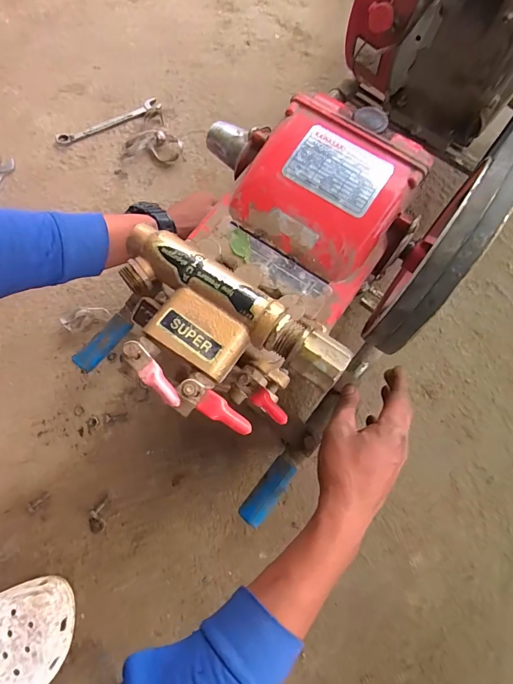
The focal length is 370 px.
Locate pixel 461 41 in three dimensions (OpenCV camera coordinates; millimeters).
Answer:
(236, -347, 432)

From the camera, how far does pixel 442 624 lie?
459 millimetres

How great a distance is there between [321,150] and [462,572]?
0.522 meters

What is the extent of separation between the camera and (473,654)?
45.3cm

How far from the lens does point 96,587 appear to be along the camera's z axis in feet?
1.517

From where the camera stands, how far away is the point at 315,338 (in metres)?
0.231

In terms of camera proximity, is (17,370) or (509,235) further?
(509,235)

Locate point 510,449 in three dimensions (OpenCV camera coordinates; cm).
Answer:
(34.7, 14.7, 51.1)

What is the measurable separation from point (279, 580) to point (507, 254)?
579mm

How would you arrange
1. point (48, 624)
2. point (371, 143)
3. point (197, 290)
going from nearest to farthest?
point (197, 290)
point (371, 143)
point (48, 624)

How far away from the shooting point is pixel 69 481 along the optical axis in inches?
19.30

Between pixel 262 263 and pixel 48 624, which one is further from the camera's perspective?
pixel 48 624

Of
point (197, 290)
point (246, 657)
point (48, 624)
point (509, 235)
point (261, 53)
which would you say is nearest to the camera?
point (197, 290)

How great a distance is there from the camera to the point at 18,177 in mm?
603

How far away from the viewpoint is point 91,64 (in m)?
0.679

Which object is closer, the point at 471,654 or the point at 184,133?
the point at 471,654

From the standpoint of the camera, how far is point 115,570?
469 mm

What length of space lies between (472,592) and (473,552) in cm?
4.6

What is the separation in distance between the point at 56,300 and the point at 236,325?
427 mm

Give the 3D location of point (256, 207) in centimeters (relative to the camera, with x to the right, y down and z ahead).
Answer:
(0.0, -11.9, 33.0)

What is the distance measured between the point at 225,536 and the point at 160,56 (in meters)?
0.807

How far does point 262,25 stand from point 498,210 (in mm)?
708

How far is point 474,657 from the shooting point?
0.451m
